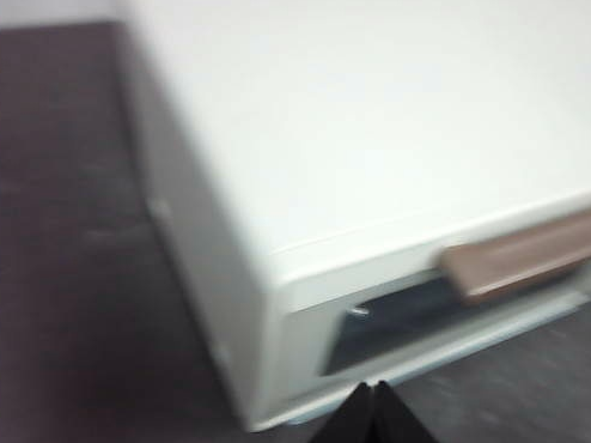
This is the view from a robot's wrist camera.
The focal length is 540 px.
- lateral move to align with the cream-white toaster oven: right by 1.0 cm
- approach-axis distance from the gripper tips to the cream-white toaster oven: 13.8 cm
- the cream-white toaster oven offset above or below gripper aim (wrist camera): up by 2.2 cm
